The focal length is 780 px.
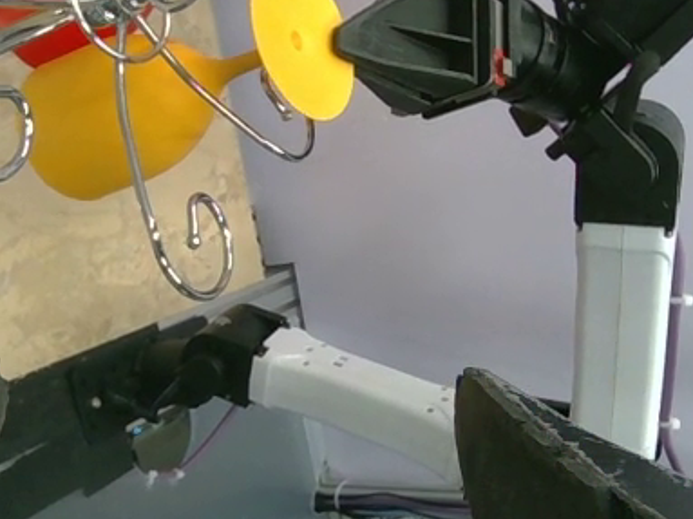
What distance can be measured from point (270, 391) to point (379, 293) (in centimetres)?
32.7

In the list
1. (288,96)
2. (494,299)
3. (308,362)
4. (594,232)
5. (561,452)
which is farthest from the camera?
(494,299)

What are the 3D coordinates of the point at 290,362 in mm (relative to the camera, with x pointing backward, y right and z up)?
(-646, -48, -85)

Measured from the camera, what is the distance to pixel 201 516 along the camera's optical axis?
0.794 m

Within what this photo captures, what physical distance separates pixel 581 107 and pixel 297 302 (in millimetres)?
581

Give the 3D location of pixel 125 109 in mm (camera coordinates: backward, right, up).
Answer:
(-371, -109, 74)

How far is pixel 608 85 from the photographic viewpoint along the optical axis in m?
0.491

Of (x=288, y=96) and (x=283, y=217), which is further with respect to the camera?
(x=283, y=217)

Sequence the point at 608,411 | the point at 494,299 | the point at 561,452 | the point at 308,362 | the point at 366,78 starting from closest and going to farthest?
1. the point at 561,452
2. the point at 366,78
3. the point at 608,411
4. the point at 308,362
5. the point at 494,299

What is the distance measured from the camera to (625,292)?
504 millimetres

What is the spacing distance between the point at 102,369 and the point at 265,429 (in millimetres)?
276

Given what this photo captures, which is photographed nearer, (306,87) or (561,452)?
(561,452)

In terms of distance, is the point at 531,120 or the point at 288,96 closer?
the point at 288,96

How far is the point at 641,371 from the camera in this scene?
0.522 metres

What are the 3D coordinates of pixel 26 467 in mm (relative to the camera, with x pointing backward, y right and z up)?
(-606, -260, -168)

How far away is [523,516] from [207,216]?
77.7 centimetres

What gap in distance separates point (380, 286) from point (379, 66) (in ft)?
1.900

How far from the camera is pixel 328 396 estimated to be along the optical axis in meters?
0.632

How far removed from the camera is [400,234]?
923 mm

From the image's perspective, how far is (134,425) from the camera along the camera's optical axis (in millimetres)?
717

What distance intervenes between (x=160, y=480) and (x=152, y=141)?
45.4cm

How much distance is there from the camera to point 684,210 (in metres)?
0.790

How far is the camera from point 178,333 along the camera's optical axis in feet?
2.532
